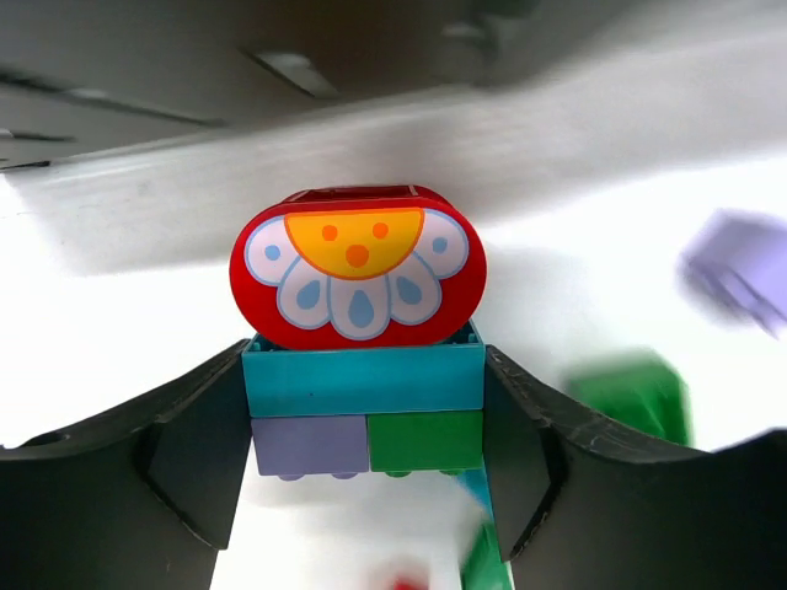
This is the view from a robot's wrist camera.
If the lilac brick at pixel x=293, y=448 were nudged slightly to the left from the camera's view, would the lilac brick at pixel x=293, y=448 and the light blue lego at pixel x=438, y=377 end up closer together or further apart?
further apart
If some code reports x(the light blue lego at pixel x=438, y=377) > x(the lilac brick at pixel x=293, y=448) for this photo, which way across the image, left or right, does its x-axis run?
right
